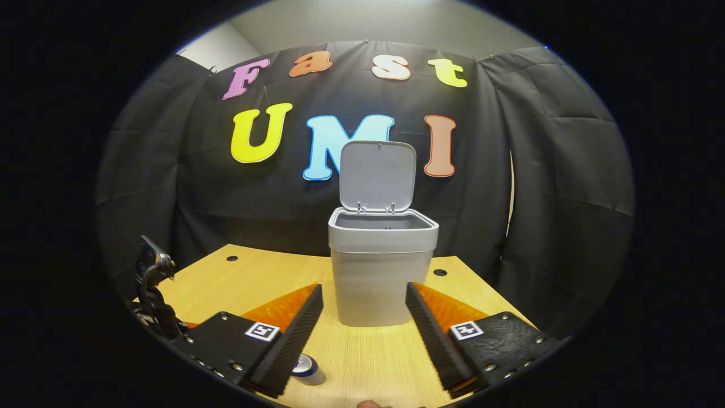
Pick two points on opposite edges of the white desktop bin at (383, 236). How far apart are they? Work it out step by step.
True size ≈ 18.5 cm
Opposite edges: (328, 233), (437, 233)
Apparent size = 437 - 328 = 109 px
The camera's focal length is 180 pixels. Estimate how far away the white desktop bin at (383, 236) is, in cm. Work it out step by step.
Depth = focal length × true size / apparent size = 180 × 18.5 / 109 = 30.6 cm
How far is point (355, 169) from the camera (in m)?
0.427
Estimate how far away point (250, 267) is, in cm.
54.5
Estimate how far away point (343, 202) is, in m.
0.453
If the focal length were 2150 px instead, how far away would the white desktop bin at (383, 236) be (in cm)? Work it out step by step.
Depth = focal length × true size / apparent size = 2150 × 18.5 / 109 = 364.9 cm
